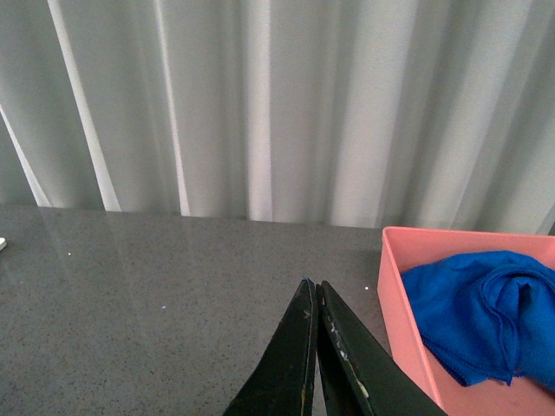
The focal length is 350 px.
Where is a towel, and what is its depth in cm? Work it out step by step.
Pixel: (482, 305)
Opposite edges: (478, 252), (478, 381)
Apparent size = 381 − 252 = 129 px
Physical size ≈ 16.3 cm
Distance from the camera = focal length × physical size ÷ apparent size = 350 × 16.3 ÷ 129 = 44.2 cm
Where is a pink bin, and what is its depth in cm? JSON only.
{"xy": [409, 247], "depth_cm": 49.8}
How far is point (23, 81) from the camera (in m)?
0.585
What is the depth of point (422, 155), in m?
0.643
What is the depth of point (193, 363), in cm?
41.1
